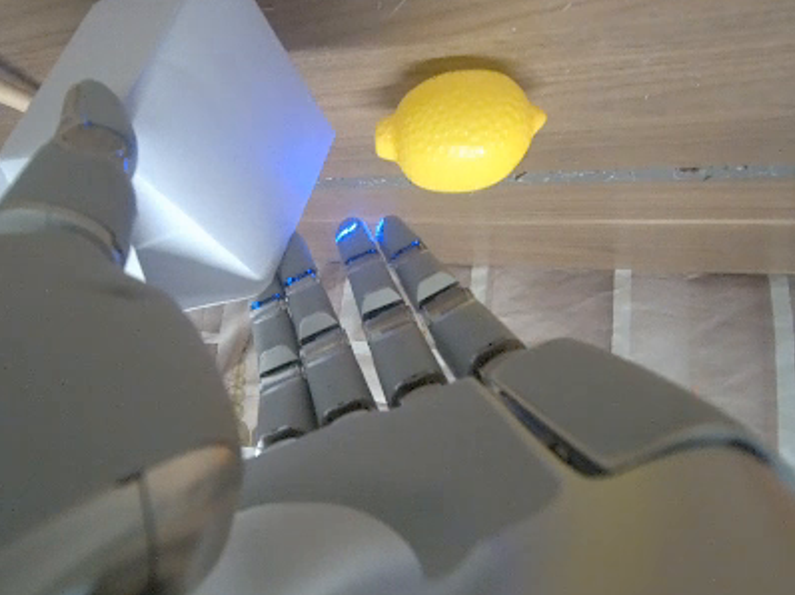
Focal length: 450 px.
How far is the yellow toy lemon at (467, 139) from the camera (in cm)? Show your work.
Actual size ≈ 6.6 cm
Edges: (413, 88), (508, 177)
Size in the image = sqrt((508 - 413)^2 + (177 - 88)^2) = 130 px
Depth = focal length * actual size / size in the image = 450 * 6.6 / 130 = 22.8 cm
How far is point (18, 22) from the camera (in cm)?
23.9
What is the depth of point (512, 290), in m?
0.585
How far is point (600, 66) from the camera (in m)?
0.226
